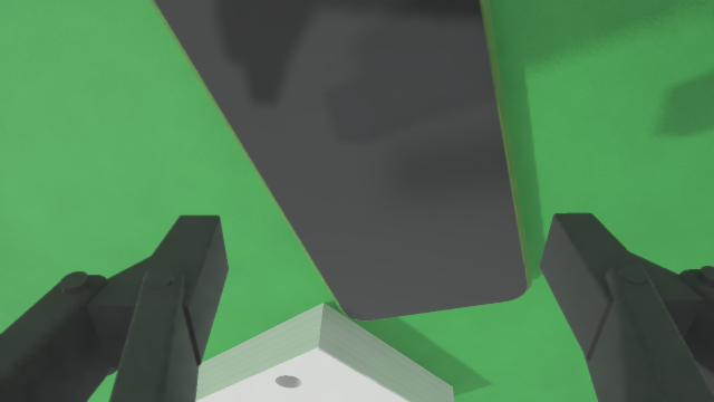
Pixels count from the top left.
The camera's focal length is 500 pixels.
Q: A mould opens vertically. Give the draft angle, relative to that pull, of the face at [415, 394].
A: 0 deg
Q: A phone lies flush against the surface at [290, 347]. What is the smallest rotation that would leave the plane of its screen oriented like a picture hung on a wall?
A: 0 deg
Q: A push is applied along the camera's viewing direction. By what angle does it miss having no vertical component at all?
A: 46 deg
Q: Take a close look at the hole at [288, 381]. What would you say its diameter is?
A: 1.1 cm
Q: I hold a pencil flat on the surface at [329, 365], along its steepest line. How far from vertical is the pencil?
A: 90 deg
